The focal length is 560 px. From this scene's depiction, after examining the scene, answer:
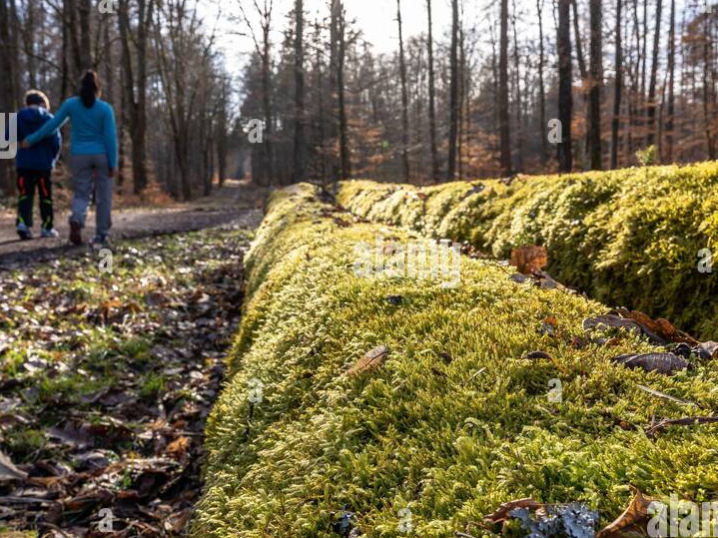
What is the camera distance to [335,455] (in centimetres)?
164

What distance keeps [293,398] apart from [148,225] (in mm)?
11859

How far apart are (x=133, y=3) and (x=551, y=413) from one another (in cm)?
2892

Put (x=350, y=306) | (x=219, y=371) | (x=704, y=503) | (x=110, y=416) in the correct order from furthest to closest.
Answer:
(x=219, y=371)
(x=110, y=416)
(x=350, y=306)
(x=704, y=503)

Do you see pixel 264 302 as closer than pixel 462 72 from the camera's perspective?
Yes

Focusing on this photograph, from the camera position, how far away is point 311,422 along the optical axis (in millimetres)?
1924

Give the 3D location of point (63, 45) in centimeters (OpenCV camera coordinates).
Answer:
(-911, -690, 1900)

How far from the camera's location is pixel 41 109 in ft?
31.4

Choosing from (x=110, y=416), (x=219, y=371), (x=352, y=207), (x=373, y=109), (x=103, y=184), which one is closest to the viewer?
(x=110, y=416)

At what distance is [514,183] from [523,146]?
3658 centimetres

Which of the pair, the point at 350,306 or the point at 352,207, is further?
the point at 352,207

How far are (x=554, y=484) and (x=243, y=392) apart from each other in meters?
1.91

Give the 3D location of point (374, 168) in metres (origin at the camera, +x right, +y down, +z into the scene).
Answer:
(1.29, -6.70, 38.63)

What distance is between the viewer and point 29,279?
6709 millimetres

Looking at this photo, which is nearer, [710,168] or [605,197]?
[710,168]

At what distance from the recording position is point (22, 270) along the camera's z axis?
23.2 feet

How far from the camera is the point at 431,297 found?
265 centimetres

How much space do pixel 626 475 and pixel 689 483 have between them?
12cm

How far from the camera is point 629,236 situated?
11.0 feet

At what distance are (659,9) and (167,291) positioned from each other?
24.4 metres

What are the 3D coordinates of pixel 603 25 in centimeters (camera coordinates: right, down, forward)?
(1033, -1011, 2338)

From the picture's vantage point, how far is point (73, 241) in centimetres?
915

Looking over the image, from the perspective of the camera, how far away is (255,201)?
2917cm
